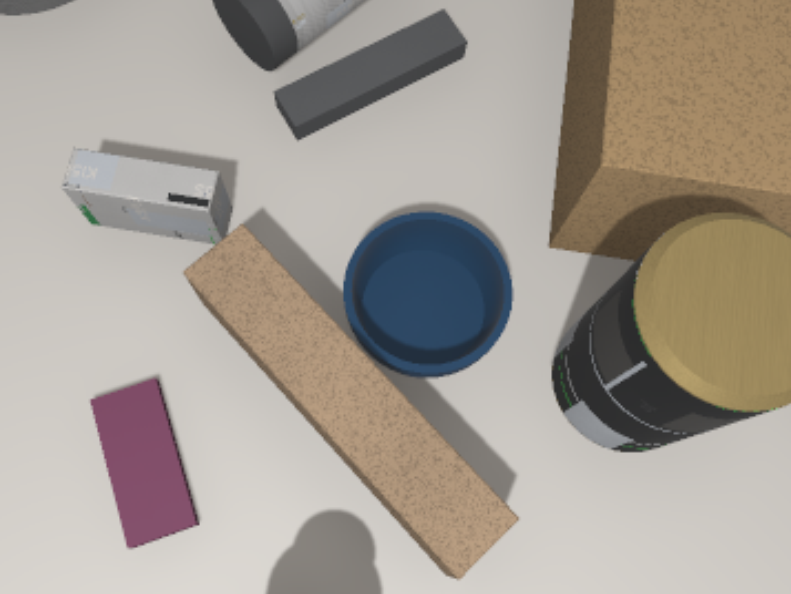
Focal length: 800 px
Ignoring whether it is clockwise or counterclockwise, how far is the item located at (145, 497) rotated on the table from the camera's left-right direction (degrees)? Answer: approx. 70°
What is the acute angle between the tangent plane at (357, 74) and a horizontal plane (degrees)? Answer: approx. 0°
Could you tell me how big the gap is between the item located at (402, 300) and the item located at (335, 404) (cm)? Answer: approx. 0.6 centimetres
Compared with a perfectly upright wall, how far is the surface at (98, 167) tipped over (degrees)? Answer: approx. 90°
